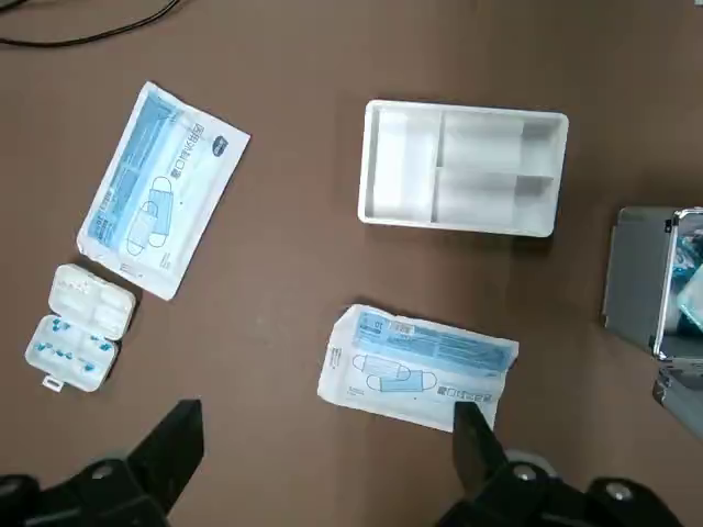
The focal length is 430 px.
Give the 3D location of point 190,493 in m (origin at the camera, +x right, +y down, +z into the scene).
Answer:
(-0.239, 0.329, 0.621)

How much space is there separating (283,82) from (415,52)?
16.7cm

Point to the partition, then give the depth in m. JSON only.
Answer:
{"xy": [464, 169], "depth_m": 0.533}

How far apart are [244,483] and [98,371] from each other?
261 mm

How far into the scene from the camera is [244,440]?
23.80 inches

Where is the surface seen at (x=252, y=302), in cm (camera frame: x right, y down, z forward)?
(-13.6, 4.4, 57.5)

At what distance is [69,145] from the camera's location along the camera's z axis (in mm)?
558

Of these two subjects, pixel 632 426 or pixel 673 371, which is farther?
pixel 632 426

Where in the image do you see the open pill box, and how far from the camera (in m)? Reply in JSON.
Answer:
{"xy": [79, 331], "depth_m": 0.587}

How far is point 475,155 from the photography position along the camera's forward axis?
53.2 centimetres

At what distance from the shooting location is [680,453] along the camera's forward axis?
1.883 ft

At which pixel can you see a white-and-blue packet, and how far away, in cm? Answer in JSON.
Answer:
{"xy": [165, 187], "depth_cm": 55.3}

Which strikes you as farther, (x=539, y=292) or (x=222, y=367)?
(x=222, y=367)

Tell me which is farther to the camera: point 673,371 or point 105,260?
point 105,260

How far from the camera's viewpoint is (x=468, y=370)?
56.0 cm

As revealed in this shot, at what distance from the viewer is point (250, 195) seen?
21.86 inches

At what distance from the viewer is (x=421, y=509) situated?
604 mm

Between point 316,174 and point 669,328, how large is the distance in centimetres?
48.3

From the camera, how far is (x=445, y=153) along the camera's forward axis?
21.01 inches

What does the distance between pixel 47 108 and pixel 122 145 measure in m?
0.111
